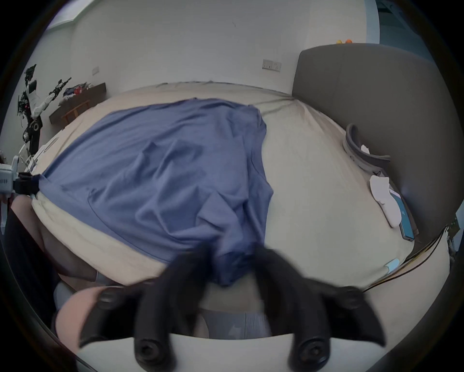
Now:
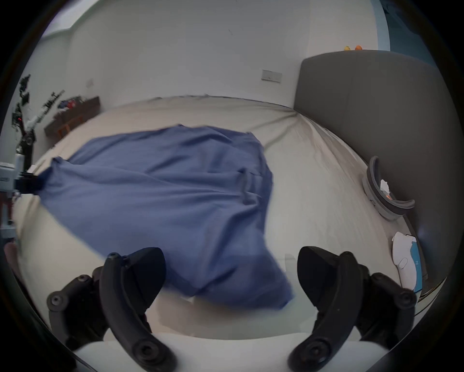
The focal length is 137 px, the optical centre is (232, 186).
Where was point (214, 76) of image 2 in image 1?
[218, 64]
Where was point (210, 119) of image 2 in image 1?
[218, 97]
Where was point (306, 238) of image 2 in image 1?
[291, 157]
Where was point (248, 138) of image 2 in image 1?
[249, 107]
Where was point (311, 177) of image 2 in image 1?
[296, 132]
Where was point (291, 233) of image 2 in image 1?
[280, 153]
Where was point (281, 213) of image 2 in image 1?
[273, 144]
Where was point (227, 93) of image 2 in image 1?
[229, 80]
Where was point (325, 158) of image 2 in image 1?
[311, 126]
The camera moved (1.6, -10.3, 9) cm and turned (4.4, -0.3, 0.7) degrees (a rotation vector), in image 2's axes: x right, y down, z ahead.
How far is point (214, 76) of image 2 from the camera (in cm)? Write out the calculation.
Same point in image 1: (218, 64)
Lens distortion: too large to triangulate
Estimated depth ≈ 93.7 cm
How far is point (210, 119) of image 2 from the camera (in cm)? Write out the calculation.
Same point in image 1: (218, 97)
Lens distortion: too large to triangulate
Estimated depth ≈ 46.5 cm
